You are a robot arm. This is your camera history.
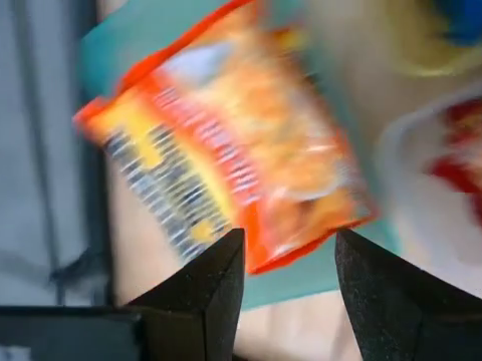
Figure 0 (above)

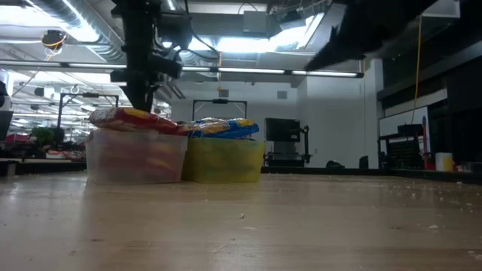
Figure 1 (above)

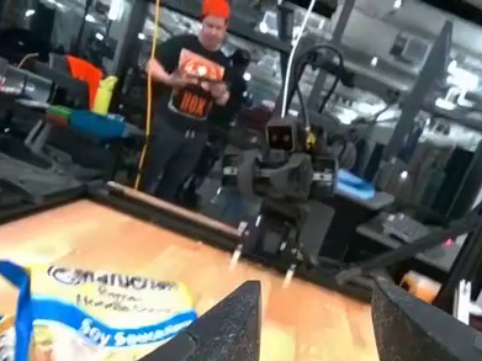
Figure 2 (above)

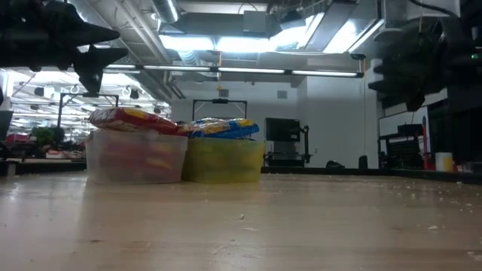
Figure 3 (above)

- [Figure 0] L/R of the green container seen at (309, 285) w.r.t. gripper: right
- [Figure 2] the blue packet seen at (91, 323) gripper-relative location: left by 0.127 metres; down by 0.086 metres; forward by 0.115 metres
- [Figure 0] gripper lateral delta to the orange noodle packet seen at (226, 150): left by 0.026 metres
